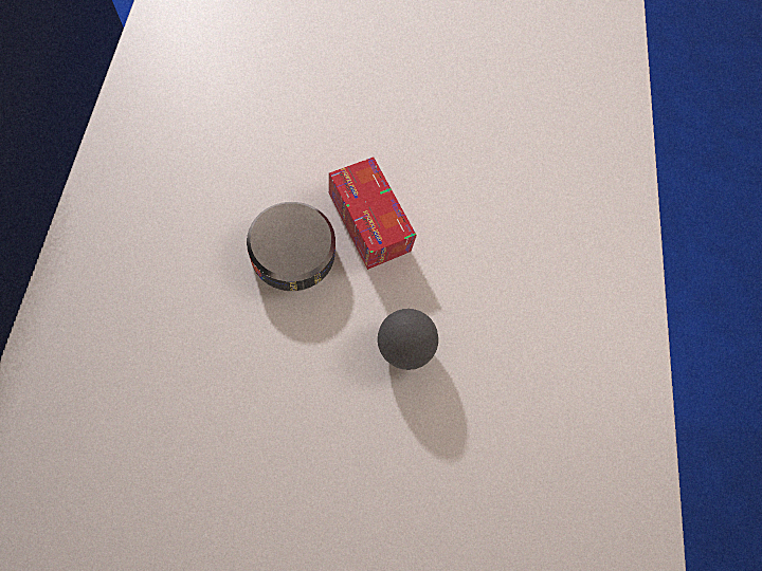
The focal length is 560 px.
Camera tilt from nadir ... 22°
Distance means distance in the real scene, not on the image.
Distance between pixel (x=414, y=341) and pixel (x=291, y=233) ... 15.9 cm
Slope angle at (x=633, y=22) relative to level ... 0°
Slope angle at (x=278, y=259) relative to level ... 0°
